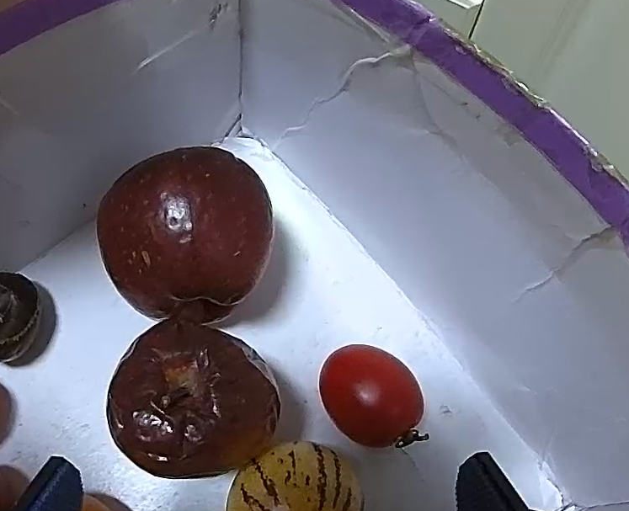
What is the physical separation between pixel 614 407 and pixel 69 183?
0.759ft

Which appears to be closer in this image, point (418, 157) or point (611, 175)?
point (611, 175)

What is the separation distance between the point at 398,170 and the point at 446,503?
13.3cm

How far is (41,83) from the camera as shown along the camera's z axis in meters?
0.160

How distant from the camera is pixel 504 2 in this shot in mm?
366

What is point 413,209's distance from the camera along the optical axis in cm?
19.7

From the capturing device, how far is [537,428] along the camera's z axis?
0.635ft

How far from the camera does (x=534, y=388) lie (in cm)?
18.7

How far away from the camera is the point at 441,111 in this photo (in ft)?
0.527

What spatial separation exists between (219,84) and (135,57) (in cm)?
4.9

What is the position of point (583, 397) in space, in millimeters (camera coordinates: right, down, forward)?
(99, 48, 165)

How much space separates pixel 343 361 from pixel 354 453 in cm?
4.0

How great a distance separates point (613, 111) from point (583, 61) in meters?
0.053

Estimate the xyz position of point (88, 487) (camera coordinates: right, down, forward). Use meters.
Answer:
(-0.090, 0.091, 0.177)

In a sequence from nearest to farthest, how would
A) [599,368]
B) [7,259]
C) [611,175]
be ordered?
[611,175], [599,368], [7,259]

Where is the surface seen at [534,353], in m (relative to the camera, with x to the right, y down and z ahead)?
(0.083, 0.035, 0.180)

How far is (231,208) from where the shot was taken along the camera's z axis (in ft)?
0.561

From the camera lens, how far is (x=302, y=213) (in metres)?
0.241

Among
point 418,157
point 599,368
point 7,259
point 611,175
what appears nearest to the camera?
point 611,175

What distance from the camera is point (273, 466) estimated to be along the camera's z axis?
0.153m

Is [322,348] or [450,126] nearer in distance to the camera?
[450,126]

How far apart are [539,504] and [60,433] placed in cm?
20.7
